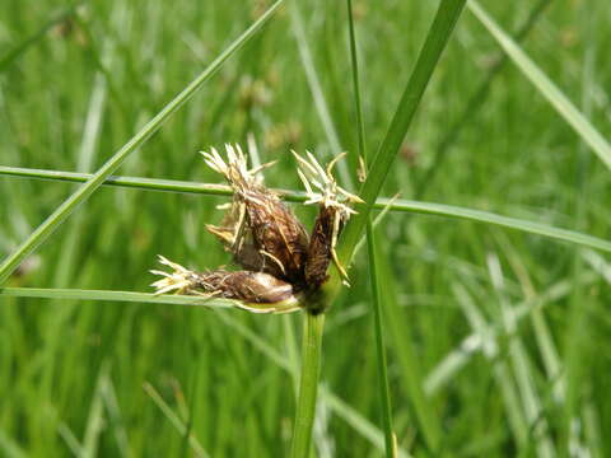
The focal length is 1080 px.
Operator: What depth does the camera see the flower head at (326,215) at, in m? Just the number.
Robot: 0.137
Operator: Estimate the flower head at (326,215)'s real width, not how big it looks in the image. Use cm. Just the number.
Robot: 0.5
